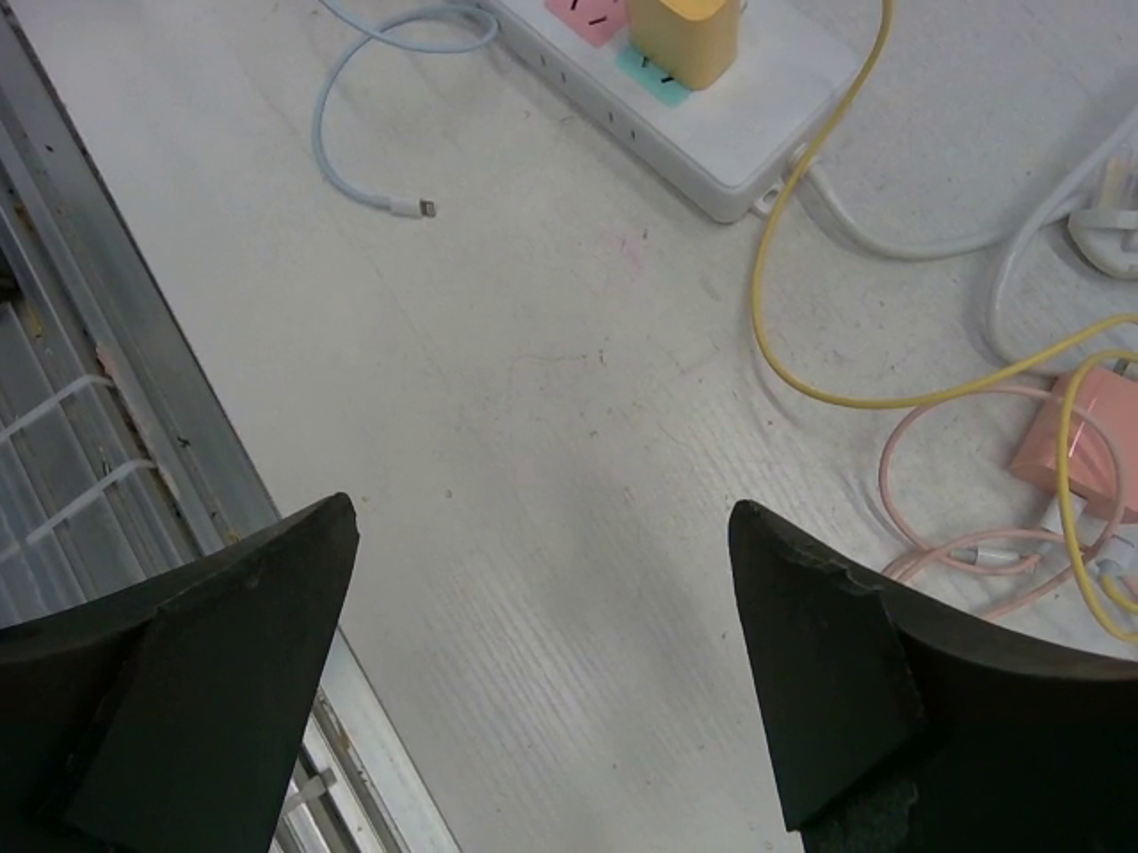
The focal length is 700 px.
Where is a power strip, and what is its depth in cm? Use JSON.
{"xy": [721, 143], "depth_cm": 27.2}
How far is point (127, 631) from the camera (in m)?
0.08
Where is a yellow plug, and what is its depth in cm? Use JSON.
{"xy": [689, 36], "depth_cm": 24.6}
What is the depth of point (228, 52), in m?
0.35
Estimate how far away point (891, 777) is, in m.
0.08
